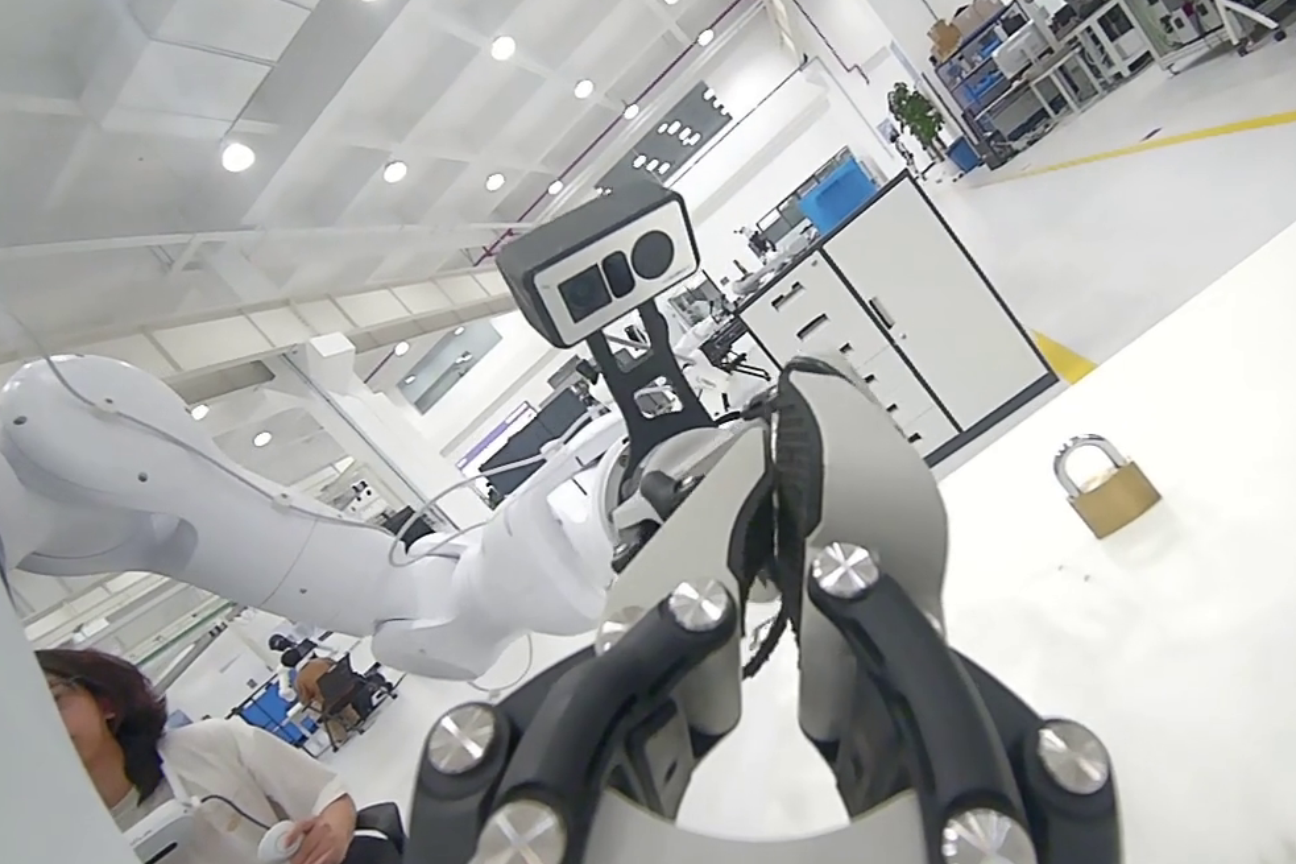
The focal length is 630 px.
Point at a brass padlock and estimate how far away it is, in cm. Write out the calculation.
Location: (1119, 496)
Edge pixels: (1072, 504), (1126, 461)
Size in the image = √((1126 − 1072)² + (504 − 461)²) = 69 px
Physical size ≈ 4.1 cm
Distance from the camera = focal length × physical size / size in the image = 630 × 4.1 / 69 = 37.4 cm
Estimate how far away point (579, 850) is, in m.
0.058
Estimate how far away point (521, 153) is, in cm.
629.5
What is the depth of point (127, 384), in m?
0.398
